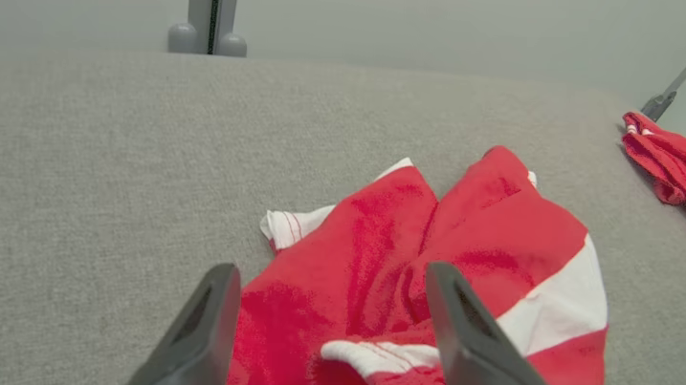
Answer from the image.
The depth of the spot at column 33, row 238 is 0.216 meters.
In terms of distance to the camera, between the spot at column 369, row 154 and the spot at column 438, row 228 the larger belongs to the spot at column 369, row 154.
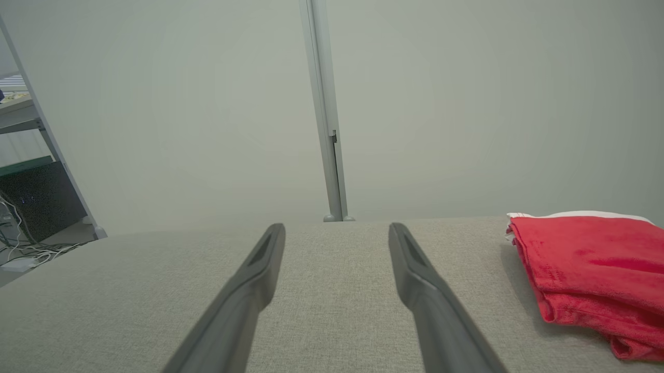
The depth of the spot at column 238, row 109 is 0.758 meters.
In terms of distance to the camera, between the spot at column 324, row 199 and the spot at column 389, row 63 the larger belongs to the spot at column 324, row 199.
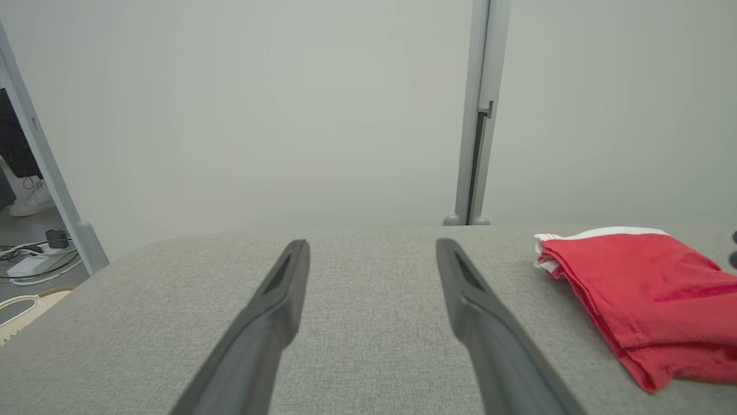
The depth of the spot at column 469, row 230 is 0.447 meters.
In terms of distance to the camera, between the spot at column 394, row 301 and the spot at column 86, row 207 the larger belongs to the spot at column 86, row 207.
